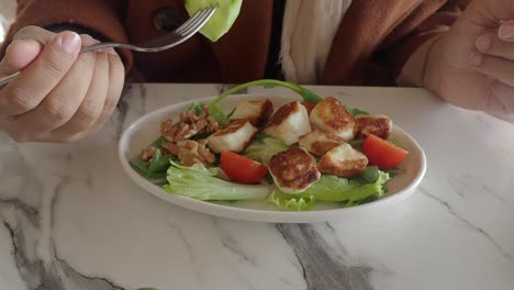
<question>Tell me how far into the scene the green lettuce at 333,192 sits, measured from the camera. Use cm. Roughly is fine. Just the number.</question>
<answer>72</answer>
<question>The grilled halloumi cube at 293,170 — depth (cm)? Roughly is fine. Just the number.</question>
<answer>71</answer>
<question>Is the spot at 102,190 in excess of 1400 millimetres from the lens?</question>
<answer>No</answer>
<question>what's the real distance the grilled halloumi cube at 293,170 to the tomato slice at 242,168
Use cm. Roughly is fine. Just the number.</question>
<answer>5</answer>
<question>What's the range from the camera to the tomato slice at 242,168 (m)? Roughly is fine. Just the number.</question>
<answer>0.73</answer>
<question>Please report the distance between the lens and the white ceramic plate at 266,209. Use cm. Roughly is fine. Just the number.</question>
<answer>71</answer>
